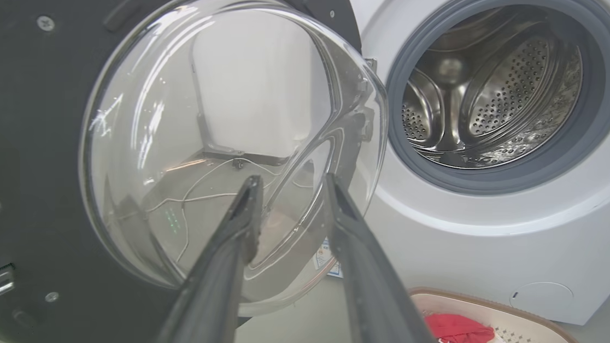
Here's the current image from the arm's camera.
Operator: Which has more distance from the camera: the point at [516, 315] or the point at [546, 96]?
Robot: The point at [546, 96]
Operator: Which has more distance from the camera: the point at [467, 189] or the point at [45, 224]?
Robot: The point at [467, 189]
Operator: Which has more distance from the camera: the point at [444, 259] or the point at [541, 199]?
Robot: The point at [444, 259]
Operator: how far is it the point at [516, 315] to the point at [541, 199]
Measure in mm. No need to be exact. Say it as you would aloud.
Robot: Two hundred thirteen millimetres
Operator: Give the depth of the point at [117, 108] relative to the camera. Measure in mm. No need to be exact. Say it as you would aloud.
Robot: One hundred sixty-nine millimetres
